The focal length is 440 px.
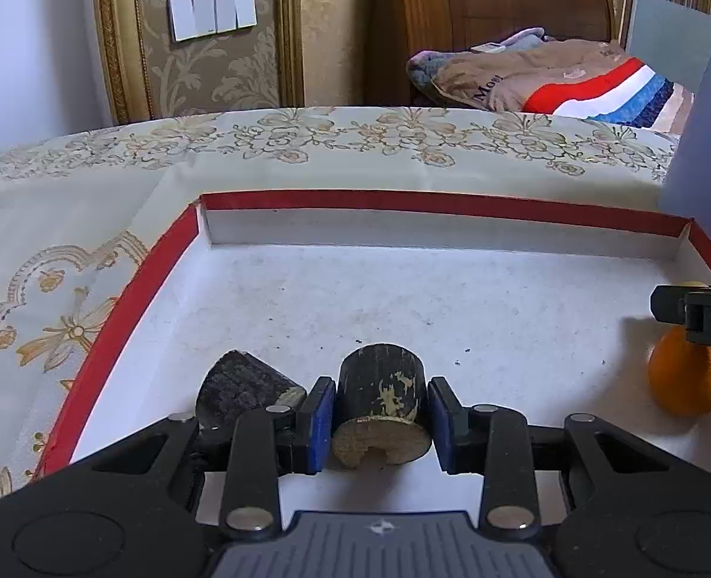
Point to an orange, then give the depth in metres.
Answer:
(690,382), 0.148 metres

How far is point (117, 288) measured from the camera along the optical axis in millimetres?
235

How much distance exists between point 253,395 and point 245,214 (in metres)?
0.135

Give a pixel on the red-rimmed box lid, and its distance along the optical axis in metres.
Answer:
[445, 204], 0.248 metres

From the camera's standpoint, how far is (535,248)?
0.841 ft

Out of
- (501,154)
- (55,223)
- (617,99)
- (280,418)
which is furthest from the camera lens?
(617,99)

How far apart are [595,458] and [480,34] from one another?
1343 millimetres

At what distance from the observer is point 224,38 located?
2.397 ft

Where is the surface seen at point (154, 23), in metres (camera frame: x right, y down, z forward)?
(-0.357, -0.456, 0.618)

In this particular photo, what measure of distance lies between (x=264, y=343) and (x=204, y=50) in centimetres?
73.2

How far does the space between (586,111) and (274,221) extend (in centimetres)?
93.8

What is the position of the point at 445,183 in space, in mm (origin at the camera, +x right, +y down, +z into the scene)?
(68, -81, 330)

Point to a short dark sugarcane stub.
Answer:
(383, 409)

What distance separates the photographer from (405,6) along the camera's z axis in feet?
2.912

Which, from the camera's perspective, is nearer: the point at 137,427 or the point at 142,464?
the point at 142,464

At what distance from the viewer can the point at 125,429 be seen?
0.548ft

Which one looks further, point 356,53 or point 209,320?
point 356,53

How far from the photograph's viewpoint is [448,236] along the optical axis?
257mm

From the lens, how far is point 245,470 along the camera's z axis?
0.076 metres

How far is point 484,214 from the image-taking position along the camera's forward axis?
24.9 cm
